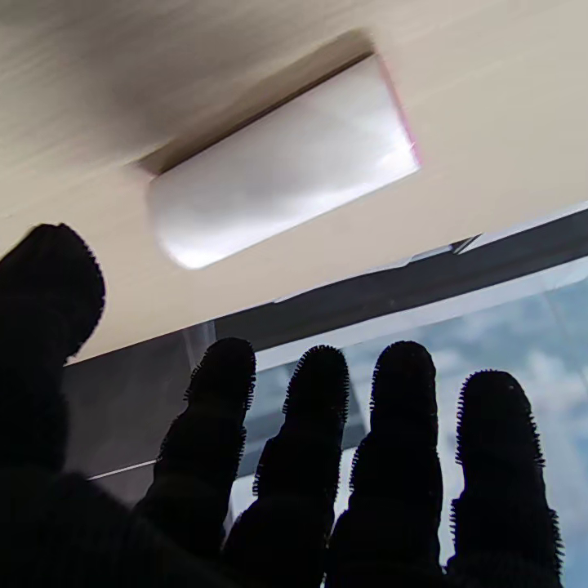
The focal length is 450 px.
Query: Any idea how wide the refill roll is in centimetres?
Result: About 4.1 centimetres, judging by the image.
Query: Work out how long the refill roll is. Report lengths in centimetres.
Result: I'd guess 10.1 centimetres.
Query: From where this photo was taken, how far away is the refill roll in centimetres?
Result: That's 16.1 centimetres.
